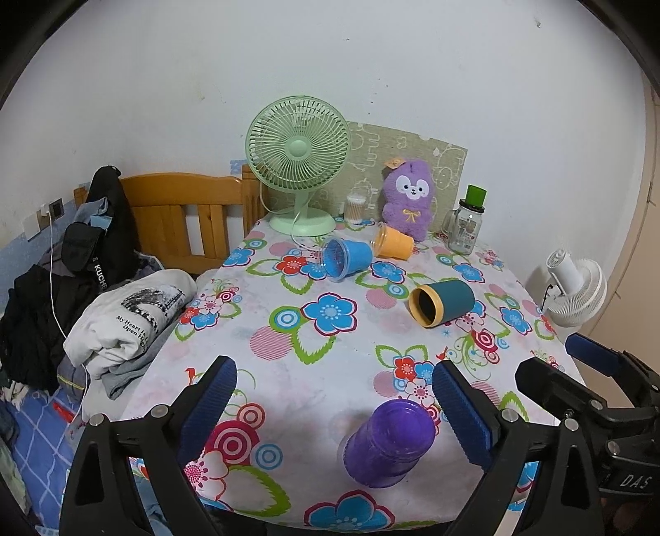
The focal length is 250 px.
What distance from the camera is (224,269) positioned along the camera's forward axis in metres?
0.449

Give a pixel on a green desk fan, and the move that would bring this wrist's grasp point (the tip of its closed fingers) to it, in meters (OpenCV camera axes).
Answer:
[299, 165], offset (-0.065, -0.279, 0.334)

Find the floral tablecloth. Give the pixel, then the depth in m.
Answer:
(314, 371), 0.292 m

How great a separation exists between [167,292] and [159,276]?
0.367 ft

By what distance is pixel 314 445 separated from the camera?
0.215m

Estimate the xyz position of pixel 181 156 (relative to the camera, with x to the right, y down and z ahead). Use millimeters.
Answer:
(-485, -421, 628)

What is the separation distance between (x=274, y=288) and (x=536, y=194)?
2.913 ft

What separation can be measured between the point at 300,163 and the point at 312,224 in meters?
0.179

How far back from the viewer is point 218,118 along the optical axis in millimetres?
568

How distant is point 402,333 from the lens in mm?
359

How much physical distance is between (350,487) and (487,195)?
82.1cm

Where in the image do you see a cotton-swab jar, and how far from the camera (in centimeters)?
[356, 208], 67.8 centimeters

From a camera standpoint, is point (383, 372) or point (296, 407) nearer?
point (296, 407)

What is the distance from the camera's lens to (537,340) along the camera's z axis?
361 mm

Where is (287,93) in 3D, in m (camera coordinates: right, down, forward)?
(-0.121, -0.527, 0.535)

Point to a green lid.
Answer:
(476, 196)

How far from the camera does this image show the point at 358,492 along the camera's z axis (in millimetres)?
176

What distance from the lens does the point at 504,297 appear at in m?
0.474

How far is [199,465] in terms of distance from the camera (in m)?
0.173

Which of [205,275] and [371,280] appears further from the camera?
[205,275]

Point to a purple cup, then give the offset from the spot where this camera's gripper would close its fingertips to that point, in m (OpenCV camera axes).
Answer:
[388, 443], offset (0.039, 0.074, 0.019)

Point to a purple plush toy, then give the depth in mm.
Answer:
(408, 198), 602 mm

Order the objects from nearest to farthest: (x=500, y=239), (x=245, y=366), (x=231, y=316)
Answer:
1. (x=245, y=366)
2. (x=231, y=316)
3. (x=500, y=239)
